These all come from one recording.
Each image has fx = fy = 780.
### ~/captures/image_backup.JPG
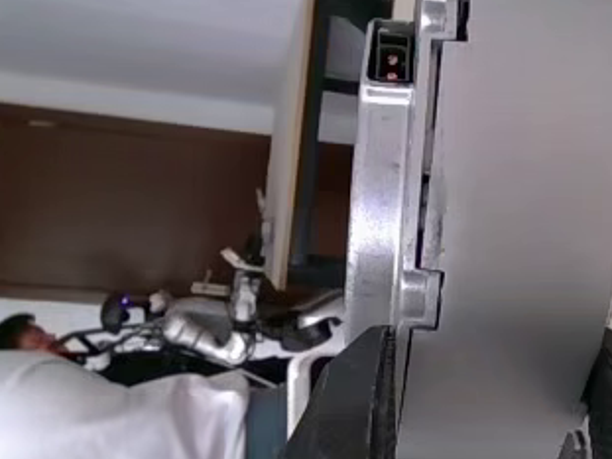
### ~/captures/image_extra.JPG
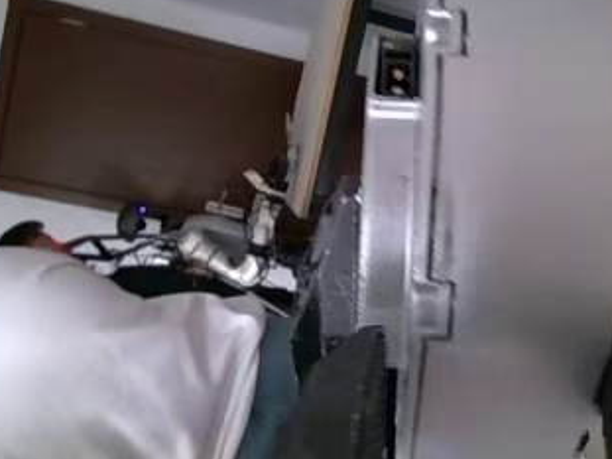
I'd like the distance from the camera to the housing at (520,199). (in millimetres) 84
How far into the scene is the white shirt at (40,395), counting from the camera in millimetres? 1107
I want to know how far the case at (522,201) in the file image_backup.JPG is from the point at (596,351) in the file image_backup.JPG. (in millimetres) 19
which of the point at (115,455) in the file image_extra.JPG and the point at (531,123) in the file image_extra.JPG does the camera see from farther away point at (115,455) in the file image_extra.JPG
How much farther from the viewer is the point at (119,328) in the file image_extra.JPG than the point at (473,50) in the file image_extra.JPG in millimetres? 1069
